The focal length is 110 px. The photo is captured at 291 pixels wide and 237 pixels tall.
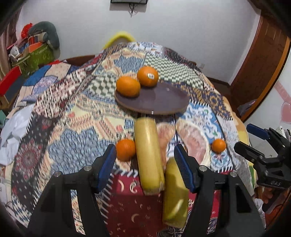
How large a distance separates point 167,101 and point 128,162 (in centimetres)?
18.3

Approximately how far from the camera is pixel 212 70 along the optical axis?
1.594 metres

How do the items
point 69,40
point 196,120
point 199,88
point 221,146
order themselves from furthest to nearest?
point 69,40, point 199,88, point 196,120, point 221,146

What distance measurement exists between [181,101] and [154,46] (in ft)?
1.480

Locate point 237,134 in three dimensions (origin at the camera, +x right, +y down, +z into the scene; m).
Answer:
(0.297, 0.055, 0.266)

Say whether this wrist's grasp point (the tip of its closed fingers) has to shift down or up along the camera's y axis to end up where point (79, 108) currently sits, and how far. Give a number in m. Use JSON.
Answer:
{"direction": "up", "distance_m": 0.055}

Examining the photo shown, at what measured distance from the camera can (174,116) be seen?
0.257 m

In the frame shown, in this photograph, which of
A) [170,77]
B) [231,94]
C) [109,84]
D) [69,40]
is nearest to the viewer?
[109,84]

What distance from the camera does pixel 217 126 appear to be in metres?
0.252

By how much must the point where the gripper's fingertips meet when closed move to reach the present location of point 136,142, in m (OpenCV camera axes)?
(-0.013, 0.002, 0.027)

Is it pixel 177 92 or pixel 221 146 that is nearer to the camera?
pixel 221 146

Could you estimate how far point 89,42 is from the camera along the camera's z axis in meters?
1.035

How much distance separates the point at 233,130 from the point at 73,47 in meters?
1.724

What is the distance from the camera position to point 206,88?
41.9 cm

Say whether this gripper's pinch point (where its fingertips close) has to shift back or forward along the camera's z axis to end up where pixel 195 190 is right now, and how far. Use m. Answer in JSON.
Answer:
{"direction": "back", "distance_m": 0.076}

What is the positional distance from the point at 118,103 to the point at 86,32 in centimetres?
136.1

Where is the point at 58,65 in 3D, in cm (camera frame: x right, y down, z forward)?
(-68.8, -40.5, 60.7)

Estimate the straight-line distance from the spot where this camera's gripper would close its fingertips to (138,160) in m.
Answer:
0.034

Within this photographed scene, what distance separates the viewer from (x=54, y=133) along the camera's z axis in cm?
15.8

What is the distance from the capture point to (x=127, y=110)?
24.6 centimetres

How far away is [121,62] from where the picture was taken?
0.418 m

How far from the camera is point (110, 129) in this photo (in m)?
0.206

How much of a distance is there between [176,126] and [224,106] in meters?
0.265

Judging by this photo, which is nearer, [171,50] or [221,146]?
[221,146]

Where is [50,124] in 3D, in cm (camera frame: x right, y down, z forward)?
(-22.7, 1.6, 19.7)

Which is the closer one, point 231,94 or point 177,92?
point 177,92

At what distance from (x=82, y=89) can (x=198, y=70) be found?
0.582m
